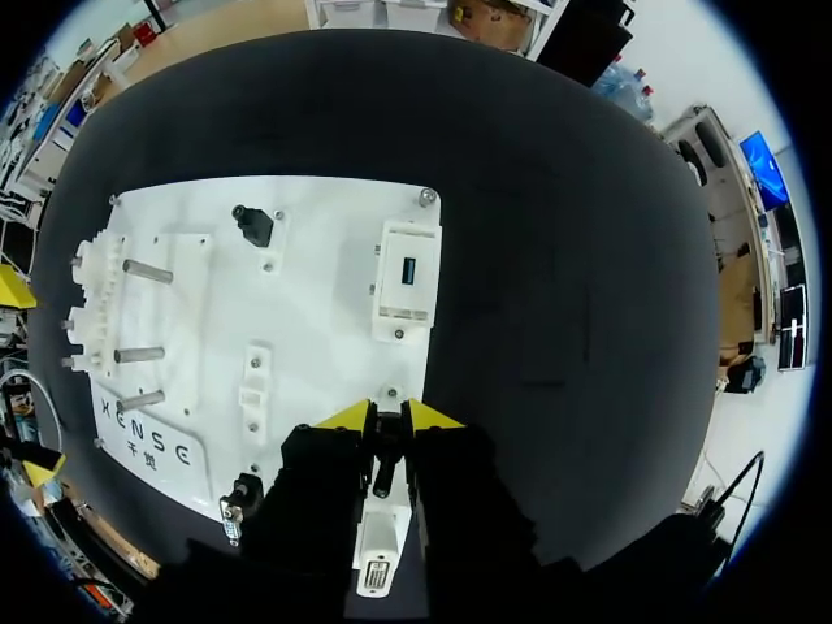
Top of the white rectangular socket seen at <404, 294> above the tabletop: 1.0 inches
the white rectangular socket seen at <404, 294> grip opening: 1.1 inches
